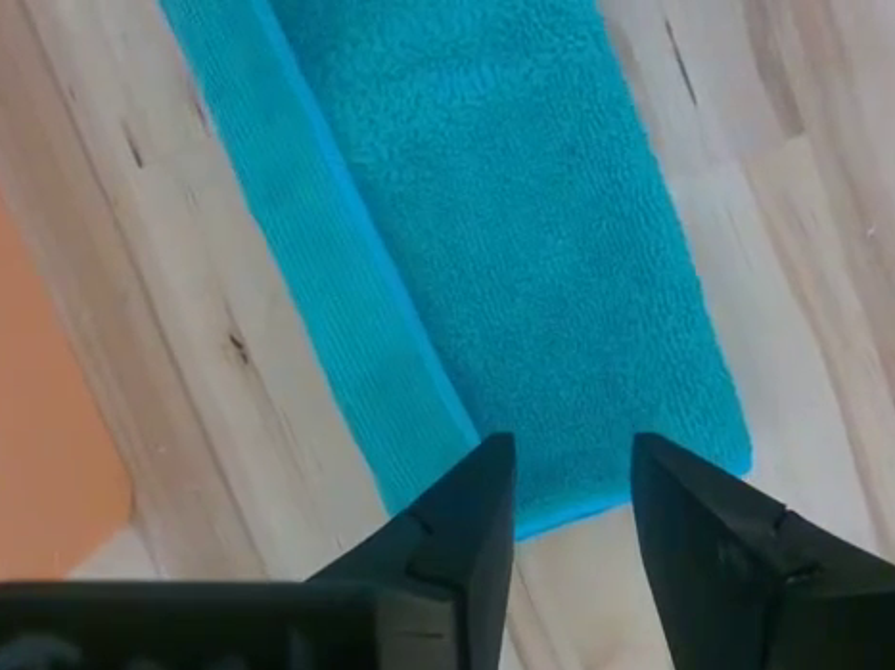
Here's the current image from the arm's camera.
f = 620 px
<question>tool tip to the teal towel @ (x=428, y=125), distance please
Report lengths in inches.</question>
<answer>approximately 5.3 in</answer>
